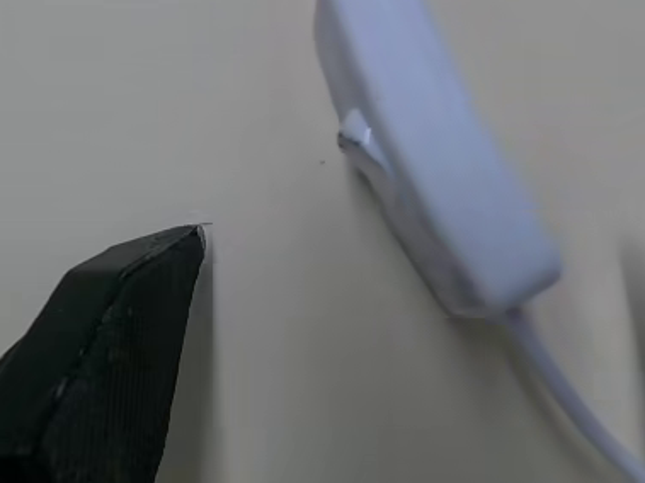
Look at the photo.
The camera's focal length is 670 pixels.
<question>If you measured straight from point 490,393 to point 342,50 with a ruler, what would you get? Measure in centimeters. Roughly is fine.</question>
<answer>6 cm</answer>
<question>Please tell me the depth of the switch located at 429,182 as seen from the camera. Measure in centimeters. Roughly is fine.</question>
<answer>9 cm</answer>
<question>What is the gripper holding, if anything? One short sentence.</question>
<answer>The gripper doesn't appear to be holding anything.</answer>
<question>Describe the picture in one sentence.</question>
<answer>A white inline switch with a cord lies on a pale, plain surface, with a black gripper finger at the lower left.</answer>
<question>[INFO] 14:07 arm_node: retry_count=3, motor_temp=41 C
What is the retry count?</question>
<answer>3 retries</answer>
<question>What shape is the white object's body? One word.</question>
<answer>Rectangular</answer>
